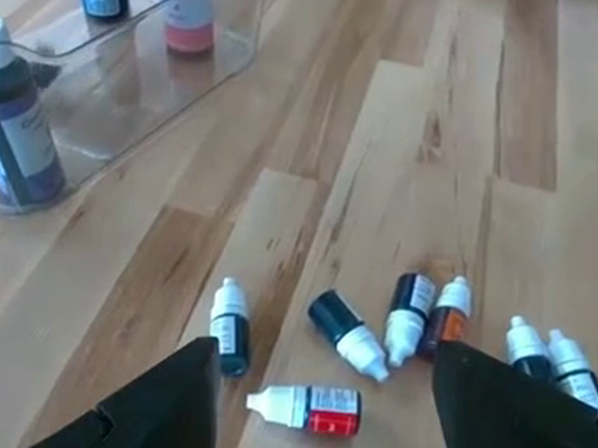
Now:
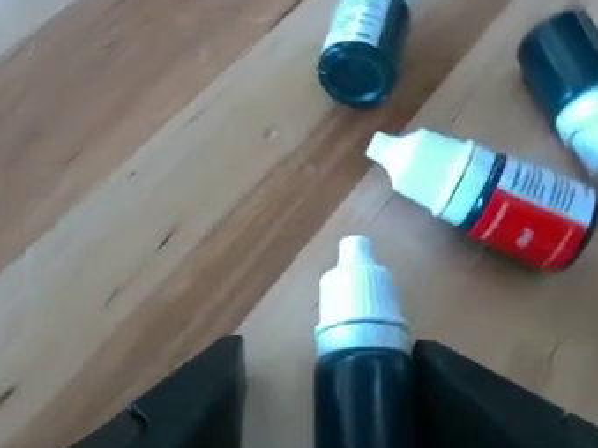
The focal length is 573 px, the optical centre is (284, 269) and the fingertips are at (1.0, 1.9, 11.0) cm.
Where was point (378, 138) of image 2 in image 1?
[250, 398]
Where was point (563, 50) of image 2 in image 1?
[328, 314]
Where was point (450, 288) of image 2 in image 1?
out of view
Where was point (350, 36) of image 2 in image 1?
[221, 350]
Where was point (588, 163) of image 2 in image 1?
[357, 368]
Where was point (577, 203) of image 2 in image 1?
[349, 403]
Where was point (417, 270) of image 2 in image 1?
out of view
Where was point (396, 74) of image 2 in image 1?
[248, 357]
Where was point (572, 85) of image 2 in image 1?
[337, 332]
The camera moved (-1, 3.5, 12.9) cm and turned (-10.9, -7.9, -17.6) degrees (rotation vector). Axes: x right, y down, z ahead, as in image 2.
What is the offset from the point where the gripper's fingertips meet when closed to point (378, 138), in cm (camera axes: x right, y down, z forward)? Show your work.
In image 1: (250, 398)
Lens distortion: small
Corrected for the turn = (250, 398) rotated by (10.9, 7.9, 17.6) degrees = (308, 284)
Disparity in y = 284 - 138 = 146 px
Pixels from centre = 284 - 269 = 15 px
Depth = (focal length * move down - pixels from centre * move ahead) / disparity = (573 * 3.5 - 15 * 12.9) / 146 = (2005.5 - 193.5) / 146 = 1812 / 146 = 12.4 cm
Right of the camera = (x - centre x) * depth / focal length = (378 - 284) * 12.4 / 573 = 2.0 cm
Down from the camera = (y - centre y) * depth / focal length = (138 - 269) * 12.4 / 573 = -2.8 cm
From the fingertips = (right, down, depth) - fingertips = (2.0, -2.8, 12.4) - (1.0, 1.9, 11.0) = (1.0, -4.7, 1.4) cm
Would closing now pinch that exact spot? no
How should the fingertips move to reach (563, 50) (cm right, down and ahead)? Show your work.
In image 1: (328, 314)
Lens distortion: small
Corrected for the turn = (328, 314) rotated by (10.9, 7.9, 17.6) degrees = (409, 230)
Disparity in y = 230 - 50 = 180 px
Pixels from centre = 230 - 269 = -39 px
Depth = (focal length * move down - pixels from centre * move ahead) / disparity = (573 * 3.5 - (-39) * 12.9) / 180 = (2005.5 - (-503.1)) / 180 = 2508.6 / 180 = 13.9 cm
Right of the camera = (x - centre x) * depth / focal length = (563 - 284) * 13.9 / 573 = 6.8 cm
Down from the camera = (y - centre y) * depth / focal length = (50 - 269) * 13.9 / 573 = -5.3 cm
From the fingertips = (right, down, depth) - fingertips = (6.8, -5.3, 13.9) - (1.0, 1.9, 11.0) = (5.8, -7.2, 2.9) cm
Would closing now pinch that exact spot? no
